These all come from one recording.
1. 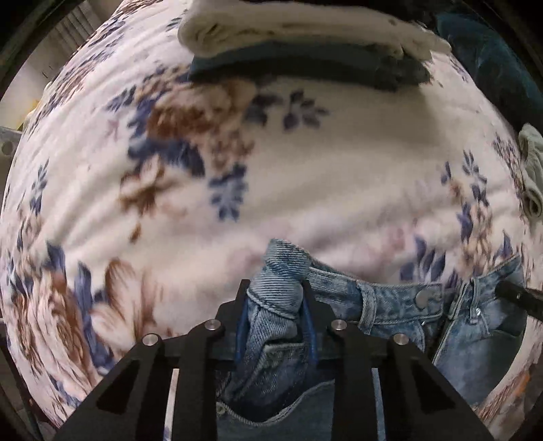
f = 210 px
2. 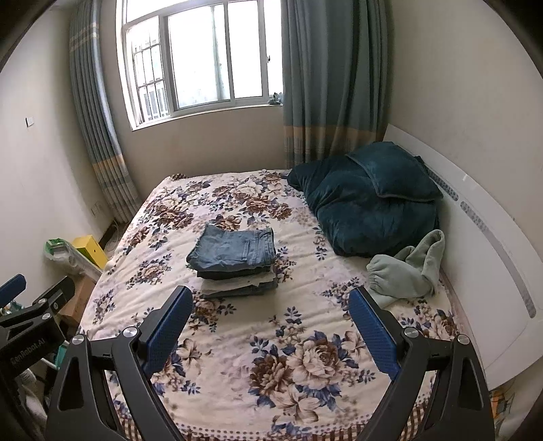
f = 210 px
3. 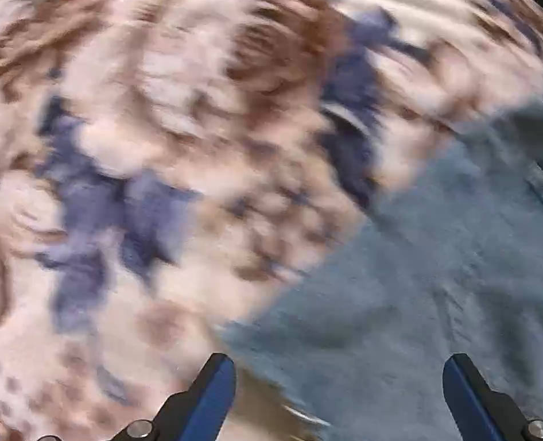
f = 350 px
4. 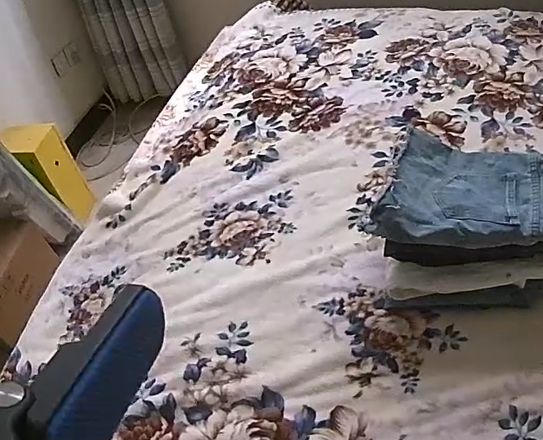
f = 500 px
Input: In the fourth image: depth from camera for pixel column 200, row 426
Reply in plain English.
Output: Pixel column 200, row 426 appears at a camera distance of 78.4 centimeters.
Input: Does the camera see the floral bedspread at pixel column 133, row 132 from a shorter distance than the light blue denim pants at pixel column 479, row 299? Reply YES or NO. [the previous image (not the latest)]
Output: NO
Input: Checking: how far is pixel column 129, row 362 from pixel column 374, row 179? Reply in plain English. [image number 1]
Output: The 3D distance between pixel column 129, row 362 and pixel column 374, row 179 comes to 19.8 centimeters.
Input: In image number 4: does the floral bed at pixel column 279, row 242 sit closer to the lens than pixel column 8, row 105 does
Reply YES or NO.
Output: YES
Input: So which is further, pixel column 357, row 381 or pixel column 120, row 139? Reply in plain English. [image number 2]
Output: Of the pair pixel column 357, row 381 and pixel column 120, row 139, the one farther out is pixel column 120, row 139.
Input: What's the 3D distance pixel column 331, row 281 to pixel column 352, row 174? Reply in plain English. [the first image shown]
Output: From pixel column 331, row 281 to pixel column 352, row 174 it is 9.7 centimeters.
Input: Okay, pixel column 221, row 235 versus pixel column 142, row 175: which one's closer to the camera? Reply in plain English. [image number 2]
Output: Comparing pixel column 221, row 235 and pixel column 142, row 175, the smaller distance from the camera belongs to pixel column 221, row 235.
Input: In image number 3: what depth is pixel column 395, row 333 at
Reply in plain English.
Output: The estimated depth of pixel column 395, row 333 from the camera is 20.6 centimeters.
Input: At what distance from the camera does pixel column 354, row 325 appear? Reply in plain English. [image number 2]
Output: The camera sees pixel column 354, row 325 at a depth of 72.0 centimeters.
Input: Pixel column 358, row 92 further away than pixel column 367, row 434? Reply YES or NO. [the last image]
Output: YES
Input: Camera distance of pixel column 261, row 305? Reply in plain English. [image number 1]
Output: By my estimate, pixel column 261, row 305 is 8.6 centimeters from the camera.
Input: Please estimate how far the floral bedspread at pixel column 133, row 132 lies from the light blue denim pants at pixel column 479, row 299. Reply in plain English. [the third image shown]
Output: A string stretched from the floral bedspread at pixel column 133, row 132 to the light blue denim pants at pixel column 479, row 299 would measure 28.4 centimeters.
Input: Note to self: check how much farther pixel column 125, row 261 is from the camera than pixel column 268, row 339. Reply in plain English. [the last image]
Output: Taking pixel column 268, row 339 as the reference, pixel column 125, row 261 is farther away by 20.7 centimeters.
